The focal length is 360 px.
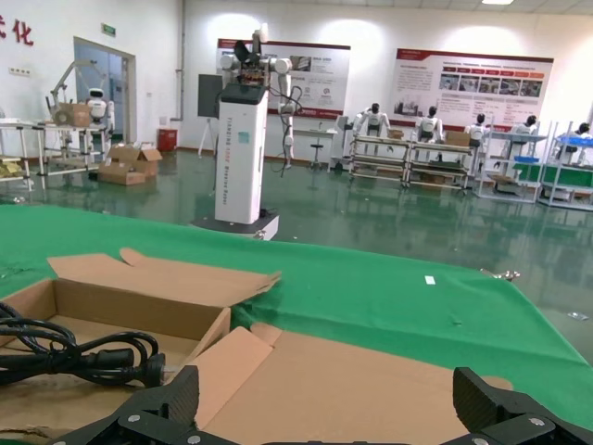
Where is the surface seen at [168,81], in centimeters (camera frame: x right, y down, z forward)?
(-243.6, -268.5, 674.6)

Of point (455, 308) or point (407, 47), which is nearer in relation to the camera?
point (455, 308)

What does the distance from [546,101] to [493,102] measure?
82.9 cm

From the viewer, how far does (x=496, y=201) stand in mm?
5525

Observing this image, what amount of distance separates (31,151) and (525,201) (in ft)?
23.05

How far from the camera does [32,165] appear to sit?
15.020 ft

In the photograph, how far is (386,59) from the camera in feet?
20.51

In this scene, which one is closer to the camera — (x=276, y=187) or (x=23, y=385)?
(x=23, y=385)

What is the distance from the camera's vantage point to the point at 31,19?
450.2 centimetres

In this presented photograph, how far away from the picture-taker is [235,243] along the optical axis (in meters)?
0.81

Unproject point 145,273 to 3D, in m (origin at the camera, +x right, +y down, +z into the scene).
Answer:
(-0.255, 0.080, 0.602)

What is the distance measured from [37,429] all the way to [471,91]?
7.09 metres

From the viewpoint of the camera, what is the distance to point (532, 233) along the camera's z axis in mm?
4152

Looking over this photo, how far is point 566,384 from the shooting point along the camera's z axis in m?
0.44

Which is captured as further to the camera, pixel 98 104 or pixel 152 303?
pixel 98 104

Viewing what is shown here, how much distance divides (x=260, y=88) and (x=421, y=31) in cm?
484.4

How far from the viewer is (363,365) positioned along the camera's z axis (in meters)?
0.43

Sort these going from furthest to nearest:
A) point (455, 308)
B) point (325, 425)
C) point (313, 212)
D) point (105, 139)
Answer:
point (105, 139), point (313, 212), point (455, 308), point (325, 425)

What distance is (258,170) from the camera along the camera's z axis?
2.60 meters

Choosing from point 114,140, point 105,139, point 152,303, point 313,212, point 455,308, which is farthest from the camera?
point 114,140

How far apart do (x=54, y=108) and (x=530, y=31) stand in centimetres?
718.3

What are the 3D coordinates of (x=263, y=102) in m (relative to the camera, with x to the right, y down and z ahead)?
(-0.240, -0.840, 2.491)

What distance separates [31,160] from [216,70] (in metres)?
3.48
